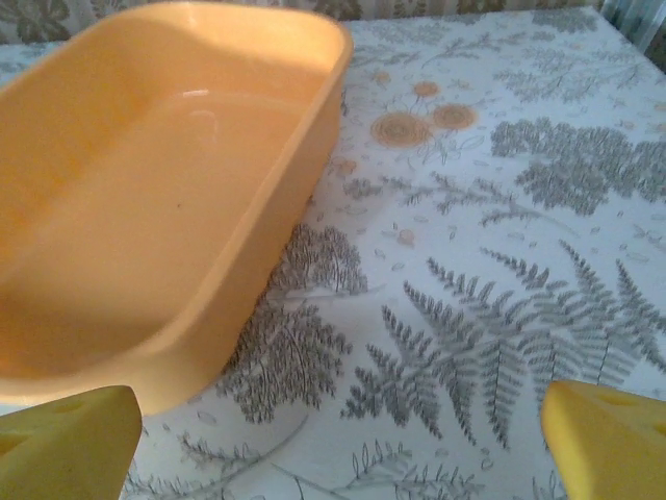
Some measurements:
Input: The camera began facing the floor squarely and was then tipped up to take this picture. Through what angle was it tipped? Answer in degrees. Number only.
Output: 38
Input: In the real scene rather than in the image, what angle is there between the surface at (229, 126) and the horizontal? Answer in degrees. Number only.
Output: 3
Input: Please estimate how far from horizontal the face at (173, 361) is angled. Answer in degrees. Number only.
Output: 80
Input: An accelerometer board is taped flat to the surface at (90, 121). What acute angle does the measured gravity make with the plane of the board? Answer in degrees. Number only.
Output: 6
